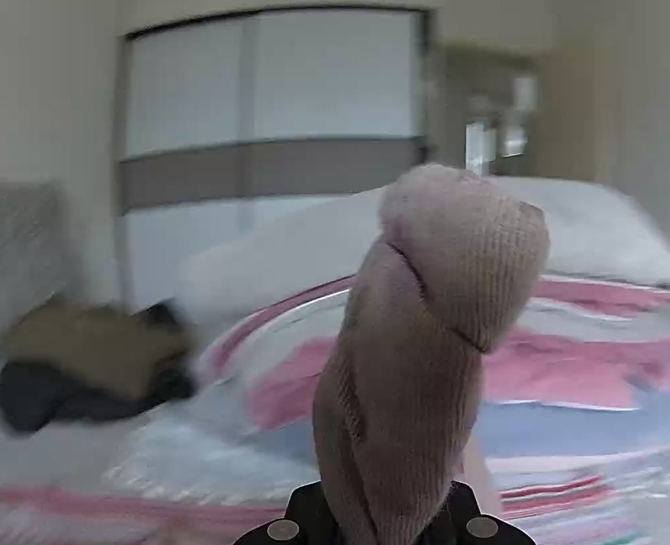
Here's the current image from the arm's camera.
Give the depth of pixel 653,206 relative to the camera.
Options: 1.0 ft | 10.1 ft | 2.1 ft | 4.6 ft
4.6 ft
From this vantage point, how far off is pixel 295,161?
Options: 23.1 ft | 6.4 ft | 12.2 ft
6.4 ft
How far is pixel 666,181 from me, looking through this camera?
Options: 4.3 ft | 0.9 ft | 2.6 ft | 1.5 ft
4.3 ft
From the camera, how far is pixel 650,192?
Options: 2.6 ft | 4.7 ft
4.7 ft
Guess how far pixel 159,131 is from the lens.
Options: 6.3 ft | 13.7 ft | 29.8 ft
6.3 ft
